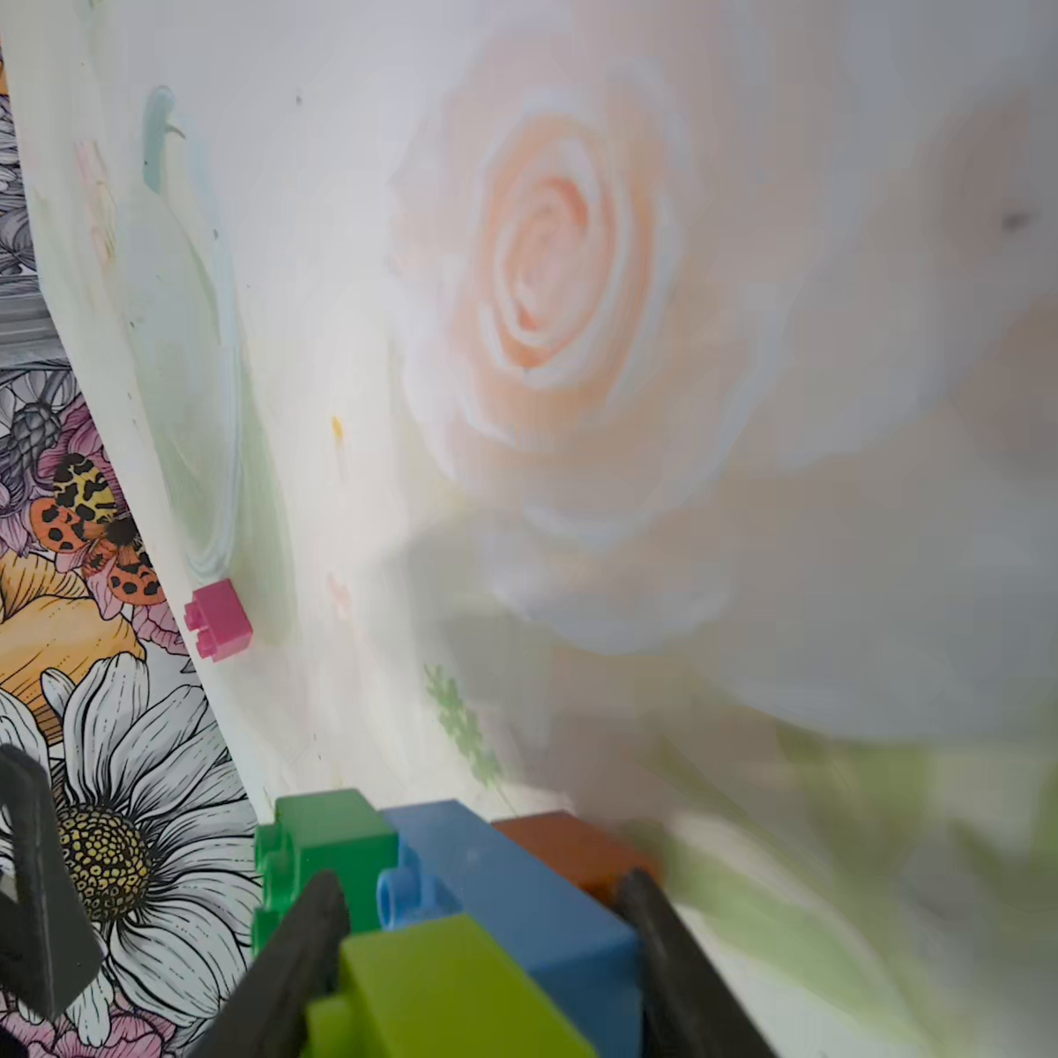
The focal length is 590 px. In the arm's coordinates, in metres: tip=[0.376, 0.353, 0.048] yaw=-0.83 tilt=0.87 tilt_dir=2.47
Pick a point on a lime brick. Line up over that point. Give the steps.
Lime brick: pixel (434, 991)
Spot straight below the gripper: (487, 886)
Error right in the image ~ 0.013 m, after correcting for the viewing angle (in raw pixels, the point is left of the landing spot)
Error up in the image ~ 0.022 m, after correcting for the viewing angle (in raw pixels, the point is below the landing spot)
Image right, in the arm's axes = (cos(yaw), sin(yaw)) = (cos(-0.83), sin(-0.83)) = (0.675, -0.738)
Image up, in the arm's axes = (-sin(yaw), cos(yaw)) = (0.738, 0.675)
Move = error right * image right + error up * image up = 0.013 * (0.675, -0.738) + 0.022 * (0.738, 0.675) = (0.025, 0.005) m
New position = tip + move = (0.376, 0.353) + (0.025, 0.005) = (0.401, 0.358) m
Distance to move = sqrt(0.025**2 + 0.005**2) = 0.025 m
Lined up to begin with (within 0.02 m)? 0.025 >= 0.02, so no
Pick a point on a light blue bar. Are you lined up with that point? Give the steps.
Light blue bar: pixel (519, 889)
Spot straight below the gripper: (487, 886)
Error right in the image ~ 0.006 m
Error up in the image ~ 0.007 m
Image right, in the arm's axes = (cos(yaw), sin(yaw)) = (cos(-0.83), sin(-0.83)) = (0.675, -0.738)
Image up, in the arm's axes = (-sin(yaw), cos(yaw)) = (0.738, 0.675)
Move = error right * image right + error up * image up = 0.006 * (0.675, -0.738) + 0.007 * (0.738, 0.675) = (0.009, 0.000) m
New position = tip + move = (0.376, 0.353) + (0.009, 0.000) = (0.385, 0.353) m
Distance to move = sqrt(0.009**2 + 0.000**2) = 0.009 m
Lined up (within 0.02 m)? 0.009 < 0.02, so yes
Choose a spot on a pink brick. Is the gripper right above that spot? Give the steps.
Pink brick: pixel (215, 619)
Spot straight below the gripper: (487, 886)
Error right in the image ~ -0.233 m
Error up in the image ~ -0.104 m, after correcting for the viewing angle (in raw pixels, the point is above the landing spot)
Image right, in the arm's axes = (cos(yaw), sin(yaw)) = (cos(-0.83), sin(-0.83)) = (0.675, -0.738)
Image up, in the arm's axes = (-sin(yaw), cos(yaw)) = (0.738, 0.675)
Move = error right * image right + error up * image up = -0.233 * (0.675, -0.738) + (-0.104) * (0.738, 0.675) = (-0.234, 0.102) m
New position = tip + move = (0.376, 0.353) + (-0.234, 0.102) = (0.142, 0.455) m
Distance to move = sqrt((-0.234)**2 + 0.102**2) = 0.255 m
Lined up (within 0.02 m)? 0.255 >= 0.02, so no
